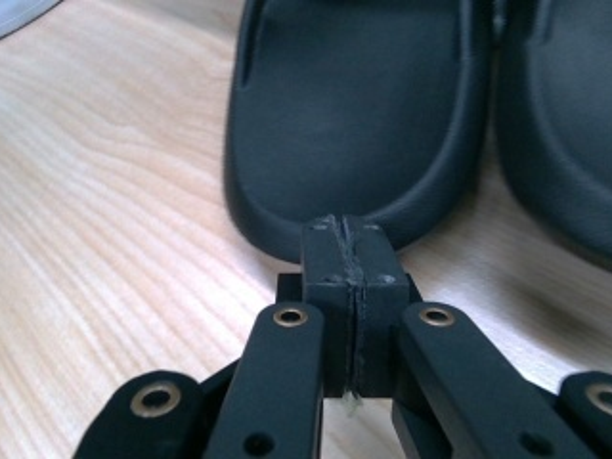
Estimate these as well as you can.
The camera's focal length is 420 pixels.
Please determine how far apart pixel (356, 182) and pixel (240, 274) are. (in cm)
~5.5 cm
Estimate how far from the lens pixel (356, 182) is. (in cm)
~12.8 cm
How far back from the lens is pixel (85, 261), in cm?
~17.4 cm
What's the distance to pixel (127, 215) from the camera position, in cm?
~18.2 cm
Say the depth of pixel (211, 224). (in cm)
~16.7 cm
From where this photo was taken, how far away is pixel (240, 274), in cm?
~15.1 cm
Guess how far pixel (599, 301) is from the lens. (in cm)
~11.6 cm
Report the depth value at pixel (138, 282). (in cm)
~16.1 cm
